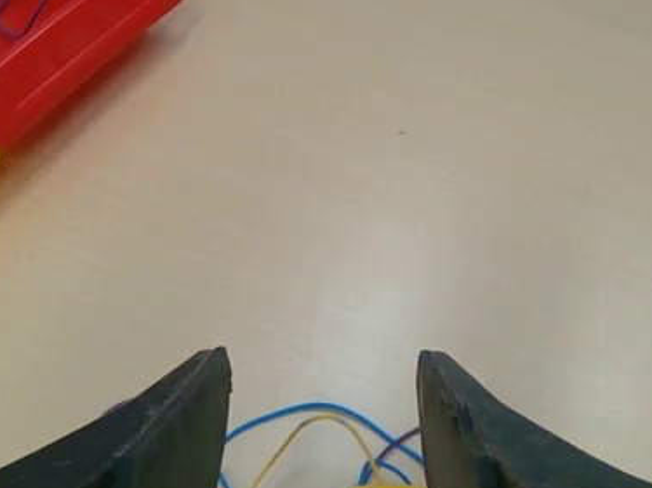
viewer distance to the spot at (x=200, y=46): 0.36 m.
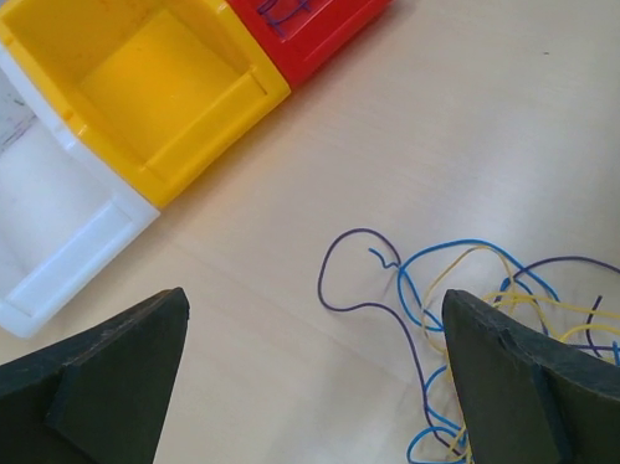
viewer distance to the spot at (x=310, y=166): 0.34 m.
